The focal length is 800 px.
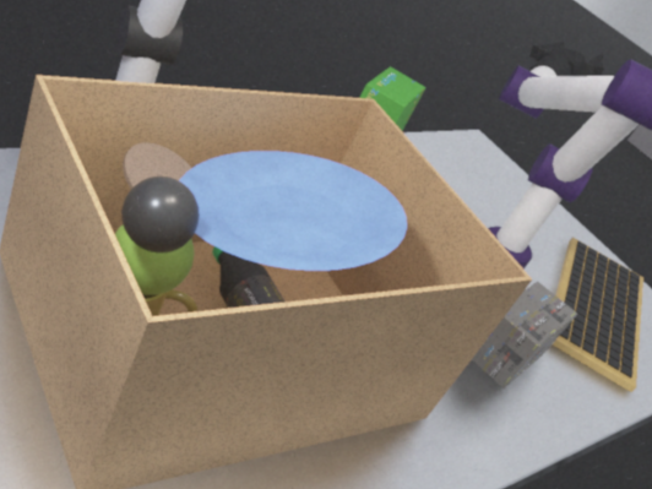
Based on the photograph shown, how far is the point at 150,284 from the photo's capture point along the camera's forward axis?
725 mm

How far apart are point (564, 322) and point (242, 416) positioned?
0.489 m

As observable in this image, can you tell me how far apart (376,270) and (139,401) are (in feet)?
1.358

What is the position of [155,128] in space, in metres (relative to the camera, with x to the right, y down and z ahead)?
(-0.175, -0.119, 0.805)

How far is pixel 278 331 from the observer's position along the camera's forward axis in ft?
2.039

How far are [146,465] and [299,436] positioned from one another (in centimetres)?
16.5

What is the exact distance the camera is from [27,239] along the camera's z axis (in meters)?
0.741

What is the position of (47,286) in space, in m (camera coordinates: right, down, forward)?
(-0.250, 0.037, 0.701)

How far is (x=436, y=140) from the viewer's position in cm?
145.5

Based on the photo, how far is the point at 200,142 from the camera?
0.850m

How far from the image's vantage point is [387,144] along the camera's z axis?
92.1cm

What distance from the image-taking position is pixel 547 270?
4.125 ft

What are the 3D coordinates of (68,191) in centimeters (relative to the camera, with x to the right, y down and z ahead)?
(-21.3, -4.4, 64.7)

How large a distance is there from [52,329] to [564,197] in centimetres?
72.9

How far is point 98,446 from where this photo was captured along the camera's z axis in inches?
24.26

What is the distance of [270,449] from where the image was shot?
2.507ft
